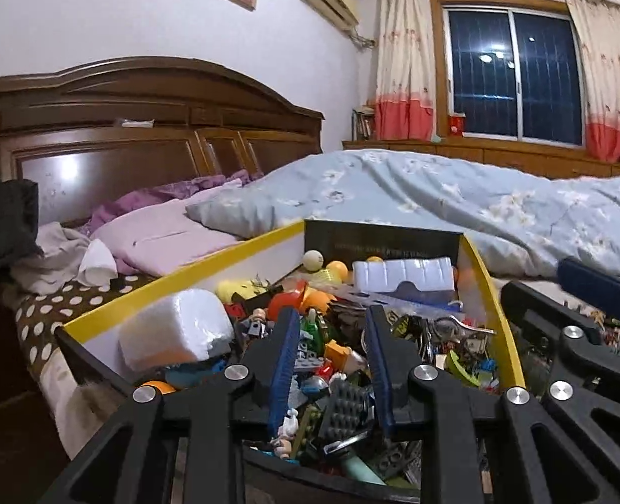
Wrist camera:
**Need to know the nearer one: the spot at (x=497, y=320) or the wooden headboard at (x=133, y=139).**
spot at (x=497, y=320)

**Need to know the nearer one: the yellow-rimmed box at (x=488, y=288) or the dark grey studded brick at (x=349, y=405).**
dark grey studded brick

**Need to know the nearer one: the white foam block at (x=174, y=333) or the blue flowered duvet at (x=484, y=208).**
white foam block

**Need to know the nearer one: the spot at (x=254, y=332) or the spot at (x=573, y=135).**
spot at (x=254, y=332)

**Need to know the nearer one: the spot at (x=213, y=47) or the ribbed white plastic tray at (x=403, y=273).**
ribbed white plastic tray at (x=403, y=273)

